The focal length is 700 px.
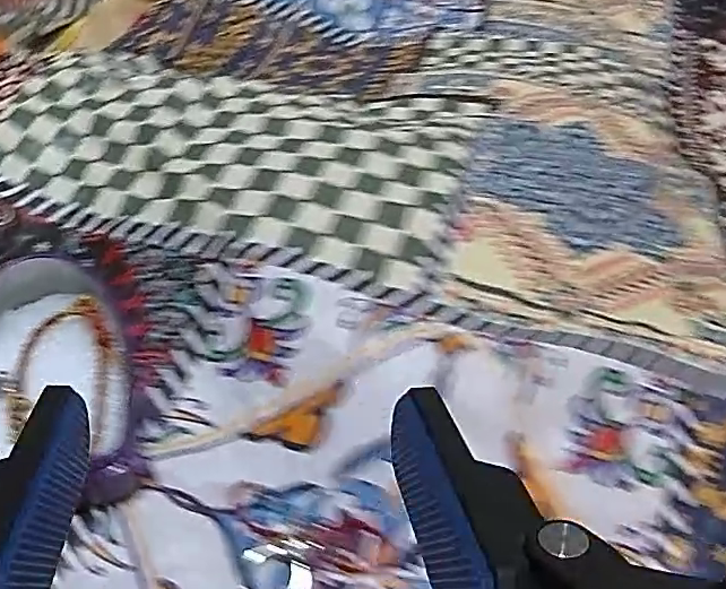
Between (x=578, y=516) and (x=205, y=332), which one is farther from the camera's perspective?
(x=205, y=332)

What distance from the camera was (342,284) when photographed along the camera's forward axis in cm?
27.6

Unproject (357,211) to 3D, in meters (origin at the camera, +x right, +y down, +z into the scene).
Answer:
(-0.002, -0.036, 0.302)

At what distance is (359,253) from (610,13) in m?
0.419

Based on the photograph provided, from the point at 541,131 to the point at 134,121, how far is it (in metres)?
0.233

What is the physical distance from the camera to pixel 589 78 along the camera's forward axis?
0.474 meters

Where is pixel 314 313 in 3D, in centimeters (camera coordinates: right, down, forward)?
(-1.8, 0.7, 26.8)

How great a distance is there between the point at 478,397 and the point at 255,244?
0.111 meters

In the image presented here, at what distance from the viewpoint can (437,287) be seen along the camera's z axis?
282 millimetres

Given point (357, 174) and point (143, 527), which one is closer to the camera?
point (143, 527)

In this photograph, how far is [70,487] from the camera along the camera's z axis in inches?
3.90

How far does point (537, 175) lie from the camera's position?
34.5 centimetres

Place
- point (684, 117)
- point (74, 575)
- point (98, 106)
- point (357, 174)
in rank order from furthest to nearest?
1. point (684, 117)
2. point (98, 106)
3. point (357, 174)
4. point (74, 575)

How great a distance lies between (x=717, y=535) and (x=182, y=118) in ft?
1.040

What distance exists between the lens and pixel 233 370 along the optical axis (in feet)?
0.885

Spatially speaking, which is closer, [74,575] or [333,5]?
[74,575]

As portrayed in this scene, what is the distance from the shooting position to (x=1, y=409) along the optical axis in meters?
0.228

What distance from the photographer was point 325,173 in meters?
0.315

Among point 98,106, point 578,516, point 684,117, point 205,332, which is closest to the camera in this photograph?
point 578,516

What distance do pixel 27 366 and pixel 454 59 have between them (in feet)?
1.226

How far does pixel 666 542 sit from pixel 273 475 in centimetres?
15.0

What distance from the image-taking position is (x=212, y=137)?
0.341m

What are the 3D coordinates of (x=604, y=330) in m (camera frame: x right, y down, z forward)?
(0.098, 0.016, 0.271)
